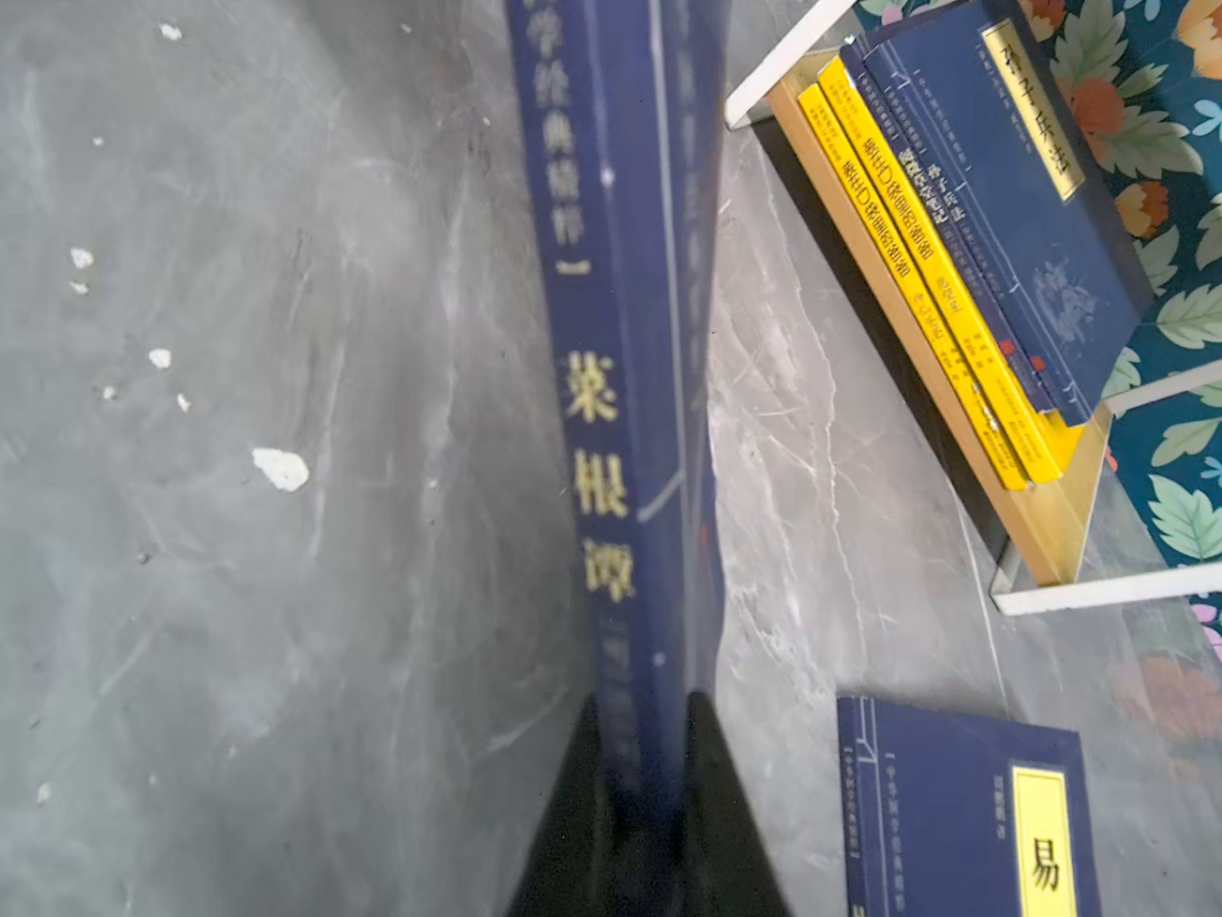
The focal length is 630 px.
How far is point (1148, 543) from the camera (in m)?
0.511
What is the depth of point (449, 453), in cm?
18.6
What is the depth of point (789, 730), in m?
0.229
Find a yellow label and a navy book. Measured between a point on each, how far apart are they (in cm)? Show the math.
Yellow label: at (1007, 50), depth ≈ 32.6 cm
Navy book: at (970, 866), depth ≈ 24.3 cm
Gap in the image plane ≈ 33.8 cm
Depth gap = 32.6 − 24.3 = 8.3 cm
Straight-line distance = √(gap in the image plane² + depth gap²) = √(33.8² + 8.3²) = 34.8 cm
